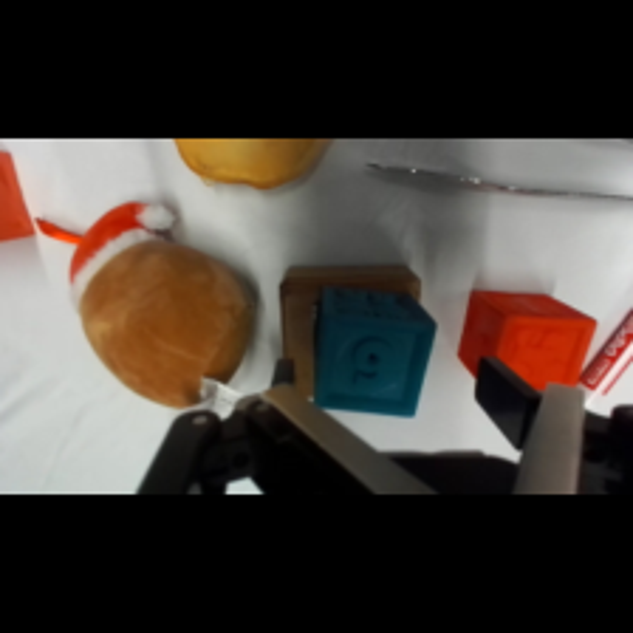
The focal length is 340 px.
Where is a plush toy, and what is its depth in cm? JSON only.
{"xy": [261, 162], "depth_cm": 19.8}
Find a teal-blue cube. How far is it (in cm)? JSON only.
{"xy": [371, 348], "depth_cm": 17.6}
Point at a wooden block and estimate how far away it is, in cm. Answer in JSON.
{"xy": [300, 286], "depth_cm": 21.5}
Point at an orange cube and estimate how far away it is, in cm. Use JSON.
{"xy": [541, 340], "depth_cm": 21.2}
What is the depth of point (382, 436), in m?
0.30
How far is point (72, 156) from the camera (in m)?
0.23
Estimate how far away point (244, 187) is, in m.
0.23
